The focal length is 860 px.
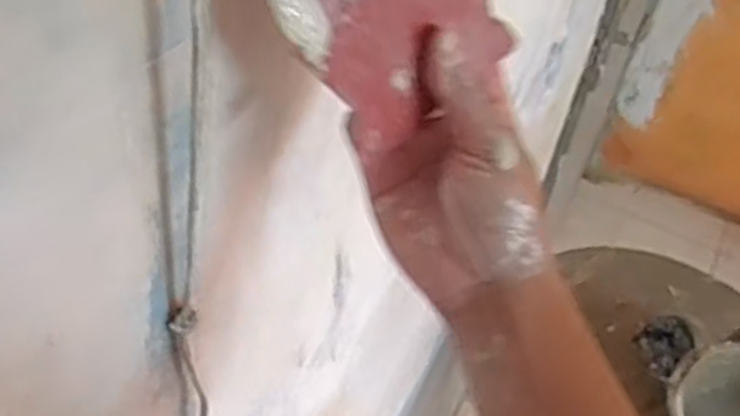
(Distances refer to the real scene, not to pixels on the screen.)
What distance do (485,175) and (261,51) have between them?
12.4cm

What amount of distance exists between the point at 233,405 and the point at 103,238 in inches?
11.87

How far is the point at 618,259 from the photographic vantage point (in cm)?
177.2

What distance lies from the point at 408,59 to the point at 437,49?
14 millimetres

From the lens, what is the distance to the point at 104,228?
0.36 m

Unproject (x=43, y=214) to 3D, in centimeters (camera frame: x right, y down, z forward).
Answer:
(-12.2, 0.2, 31.8)

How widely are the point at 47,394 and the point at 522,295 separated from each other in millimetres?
219

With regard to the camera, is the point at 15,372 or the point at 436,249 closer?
the point at 15,372

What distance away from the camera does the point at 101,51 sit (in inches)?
12.02

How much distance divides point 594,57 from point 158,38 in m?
1.54

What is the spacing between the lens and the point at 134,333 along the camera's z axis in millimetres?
440

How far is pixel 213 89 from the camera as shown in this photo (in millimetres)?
394

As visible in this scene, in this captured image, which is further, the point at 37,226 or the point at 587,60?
the point at 587,60

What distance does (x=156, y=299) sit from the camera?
1.451 ft

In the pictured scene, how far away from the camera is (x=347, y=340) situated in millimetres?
879

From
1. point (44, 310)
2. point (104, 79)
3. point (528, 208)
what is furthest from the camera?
point (528, 208)

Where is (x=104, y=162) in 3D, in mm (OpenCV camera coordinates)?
(-106, -18, 341)

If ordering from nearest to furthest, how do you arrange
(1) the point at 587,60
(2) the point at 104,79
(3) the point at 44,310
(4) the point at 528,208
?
1. (2) the point at 104,79
2. (3) the point at 44,310
3. (4) the point at 528,208
4. (1) the point at 587,60

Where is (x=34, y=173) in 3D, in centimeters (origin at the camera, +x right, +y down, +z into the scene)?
(-11.9, -1.2, 30.2)

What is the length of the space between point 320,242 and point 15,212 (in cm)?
35.5

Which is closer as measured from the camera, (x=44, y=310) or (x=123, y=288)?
(x=44, y=310)

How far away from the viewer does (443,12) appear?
0.40 m

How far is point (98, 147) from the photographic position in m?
0.33
